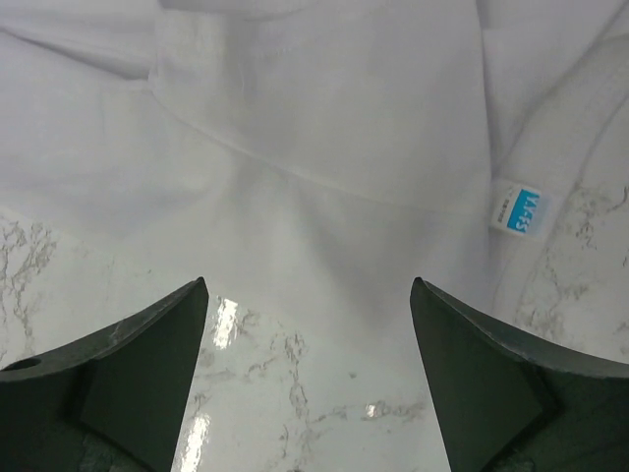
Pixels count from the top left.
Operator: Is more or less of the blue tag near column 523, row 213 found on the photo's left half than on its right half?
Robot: Less
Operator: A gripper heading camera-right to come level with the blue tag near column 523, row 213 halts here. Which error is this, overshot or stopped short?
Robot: Stopped short
